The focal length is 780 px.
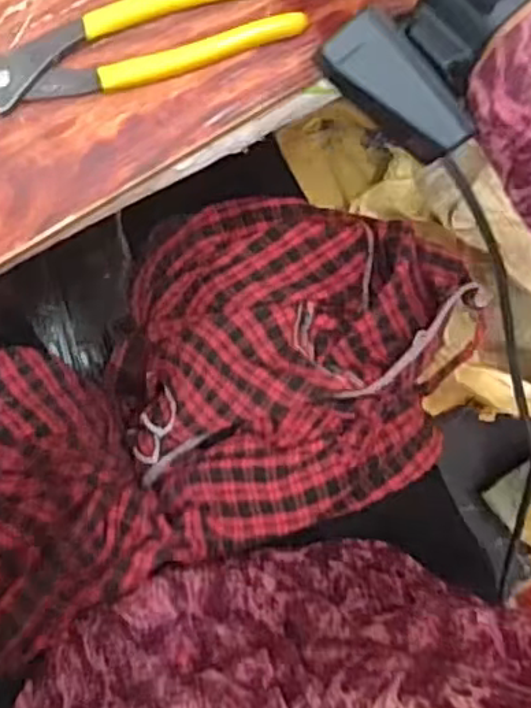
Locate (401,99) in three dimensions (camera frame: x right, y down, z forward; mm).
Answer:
(56, -105, 318)

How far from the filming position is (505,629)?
1.063 feet

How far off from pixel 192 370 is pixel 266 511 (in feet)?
0.350

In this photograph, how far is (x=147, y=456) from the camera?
0.588 meters

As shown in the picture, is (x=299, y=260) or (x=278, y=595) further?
(x=299, y=260)

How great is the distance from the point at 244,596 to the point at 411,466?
148 mm

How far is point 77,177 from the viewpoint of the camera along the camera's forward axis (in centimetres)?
37.5

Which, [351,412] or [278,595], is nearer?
[278,595]

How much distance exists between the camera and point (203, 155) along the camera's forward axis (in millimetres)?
405

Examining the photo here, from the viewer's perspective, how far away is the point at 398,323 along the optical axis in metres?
0.543

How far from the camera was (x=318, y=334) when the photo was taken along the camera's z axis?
545 millimetres

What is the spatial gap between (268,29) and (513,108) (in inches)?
5.36

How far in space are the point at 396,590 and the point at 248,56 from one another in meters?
0.316

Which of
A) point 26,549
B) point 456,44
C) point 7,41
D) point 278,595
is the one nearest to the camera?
point 456,44

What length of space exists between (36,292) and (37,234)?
0.653m

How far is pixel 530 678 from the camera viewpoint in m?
0.306

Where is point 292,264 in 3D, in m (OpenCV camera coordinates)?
(0.018, -0.063, 0.547)

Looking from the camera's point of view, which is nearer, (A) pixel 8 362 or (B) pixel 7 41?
(B) pixel 7 41

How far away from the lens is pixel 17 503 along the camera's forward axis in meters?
0.524

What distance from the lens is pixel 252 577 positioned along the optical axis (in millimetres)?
468

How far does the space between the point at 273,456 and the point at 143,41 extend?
0.901 feet

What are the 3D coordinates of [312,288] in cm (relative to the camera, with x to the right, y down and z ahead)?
(3.1, -4.6, 54.0)

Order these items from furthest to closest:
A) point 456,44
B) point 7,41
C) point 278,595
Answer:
point 278,595 > point 7,41 > point 456,44
